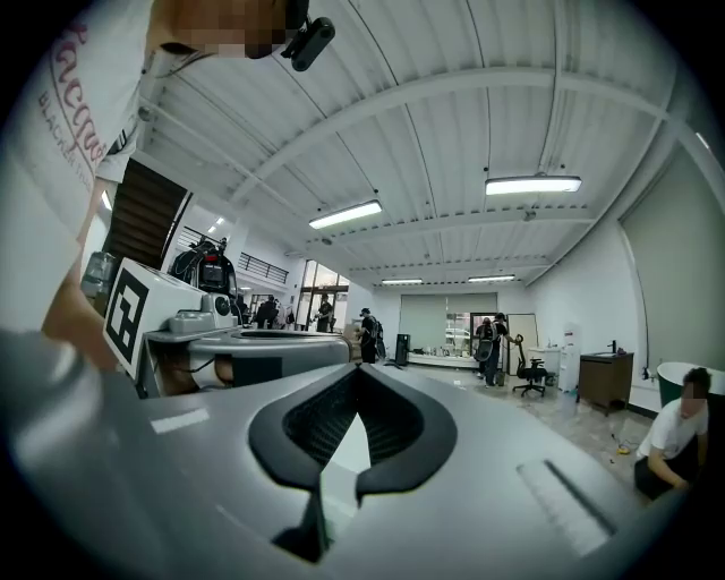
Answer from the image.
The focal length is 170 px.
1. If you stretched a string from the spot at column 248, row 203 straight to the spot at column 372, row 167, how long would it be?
2.20 meters.
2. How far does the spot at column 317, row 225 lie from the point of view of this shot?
2.47 meters.
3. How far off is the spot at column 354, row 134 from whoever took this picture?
1.36 meters.
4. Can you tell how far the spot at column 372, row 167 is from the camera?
1.74 meters.
